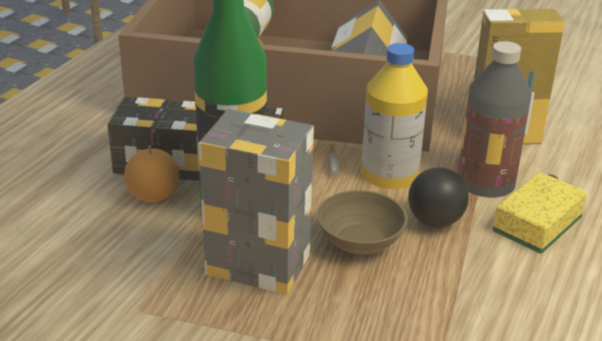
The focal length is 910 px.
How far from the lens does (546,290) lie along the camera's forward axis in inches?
36.76

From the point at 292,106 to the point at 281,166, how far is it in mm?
326

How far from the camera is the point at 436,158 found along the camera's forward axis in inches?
44.89

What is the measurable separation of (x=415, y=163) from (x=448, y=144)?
110 mm

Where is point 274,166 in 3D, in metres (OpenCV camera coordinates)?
(-0.024, -0.004, 0.840)

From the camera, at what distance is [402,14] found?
1367mm

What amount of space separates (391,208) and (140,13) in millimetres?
443

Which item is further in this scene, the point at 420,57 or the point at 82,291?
the point at 420,57

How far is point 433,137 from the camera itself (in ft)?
3.883

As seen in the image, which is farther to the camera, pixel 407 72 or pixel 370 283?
pixel 407 72

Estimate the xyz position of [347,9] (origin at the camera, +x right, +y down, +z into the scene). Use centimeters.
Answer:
(7.0, -24.3, 137.9)

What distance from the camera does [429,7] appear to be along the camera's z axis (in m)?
1.354

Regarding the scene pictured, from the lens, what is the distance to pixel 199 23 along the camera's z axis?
1437mm

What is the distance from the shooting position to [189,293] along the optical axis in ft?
3.015

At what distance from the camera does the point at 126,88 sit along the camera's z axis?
1185 mm

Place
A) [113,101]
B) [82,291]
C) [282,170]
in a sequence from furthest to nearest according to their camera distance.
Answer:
[113,101] > [82,291] > [282,170]

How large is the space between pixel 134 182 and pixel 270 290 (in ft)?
0.696
